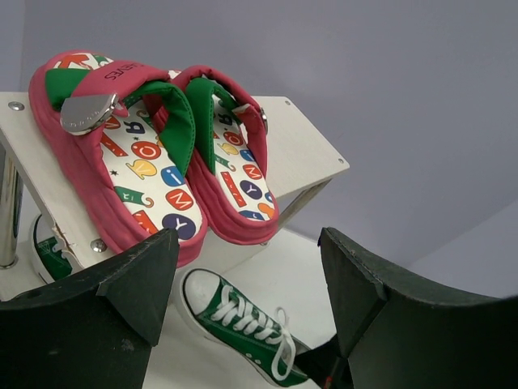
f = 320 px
Query: Because of the flip-flop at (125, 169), which side of the frame is the risky lane, left or right?
Result: Left
Query: If the green sneaker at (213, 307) and the flip-flop traded places, would the green sneaker end up to the right or left of the flip-flop?
Result: Left
Query: Would an on-camera flash light the flip-flop less strongly than the green sneaker?
Result: No
Query: After mirroring the image left-to-right, which would appear higher, the flip-flop or the green sneaker?
Result: The flip-flop
